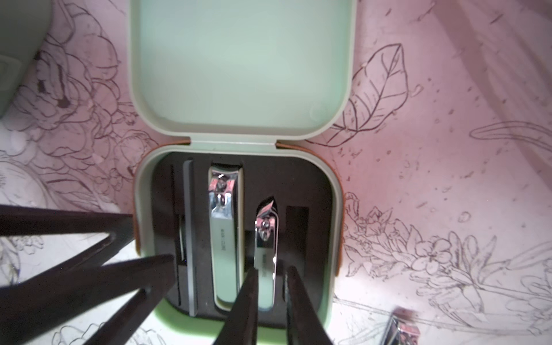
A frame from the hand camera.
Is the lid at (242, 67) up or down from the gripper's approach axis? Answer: up
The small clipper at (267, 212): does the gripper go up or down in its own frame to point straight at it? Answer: up
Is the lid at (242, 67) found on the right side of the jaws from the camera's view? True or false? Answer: false
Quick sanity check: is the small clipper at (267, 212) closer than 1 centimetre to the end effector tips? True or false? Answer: false
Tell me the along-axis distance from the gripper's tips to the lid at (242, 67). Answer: 1.9 inches
